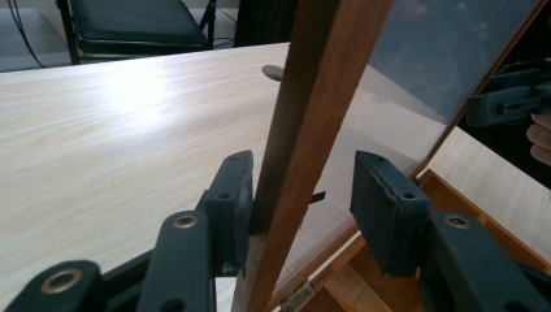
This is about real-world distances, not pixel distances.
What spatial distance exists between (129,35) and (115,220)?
0.839m

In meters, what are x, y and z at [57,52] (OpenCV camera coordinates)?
(-0.976, -0.464, 1.253)

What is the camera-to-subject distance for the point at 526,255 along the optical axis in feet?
0.781

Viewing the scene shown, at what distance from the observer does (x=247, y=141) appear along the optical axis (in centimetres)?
32.9

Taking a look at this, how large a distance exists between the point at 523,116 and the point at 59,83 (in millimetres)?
436

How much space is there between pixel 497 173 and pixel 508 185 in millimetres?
23

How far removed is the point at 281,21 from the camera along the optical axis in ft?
4.657

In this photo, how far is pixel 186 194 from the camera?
0.257m

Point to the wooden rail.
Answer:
[311,98]

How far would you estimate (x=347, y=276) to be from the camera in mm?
255

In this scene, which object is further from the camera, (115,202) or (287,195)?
(115,202)

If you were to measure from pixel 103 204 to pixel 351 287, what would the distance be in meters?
0.222

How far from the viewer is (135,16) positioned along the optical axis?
0.940 m

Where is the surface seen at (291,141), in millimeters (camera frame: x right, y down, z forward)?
(4, -3, 62)

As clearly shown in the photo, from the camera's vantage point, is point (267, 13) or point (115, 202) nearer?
point (115, 202)

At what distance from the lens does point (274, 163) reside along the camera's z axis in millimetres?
69

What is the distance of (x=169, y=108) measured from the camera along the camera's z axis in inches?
12.93

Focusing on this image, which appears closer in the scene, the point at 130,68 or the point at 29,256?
the point at 29,256
